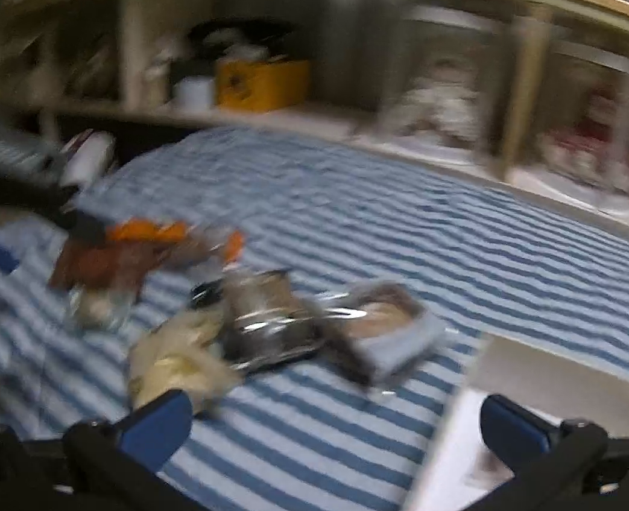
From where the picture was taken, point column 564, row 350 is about 31.6 cm away.
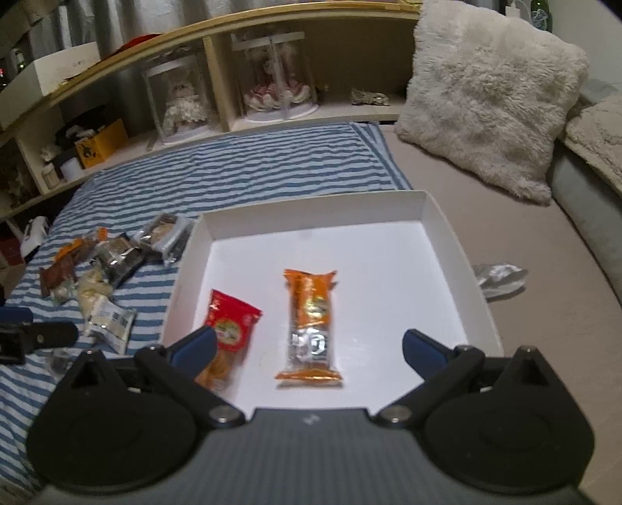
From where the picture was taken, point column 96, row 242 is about 39.0 cm away.
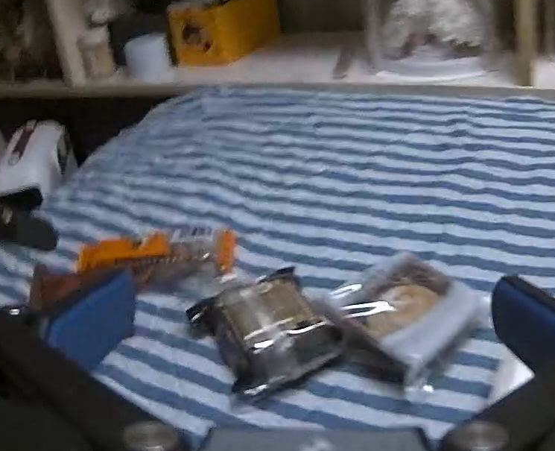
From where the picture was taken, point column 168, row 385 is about 33.2 cm away.
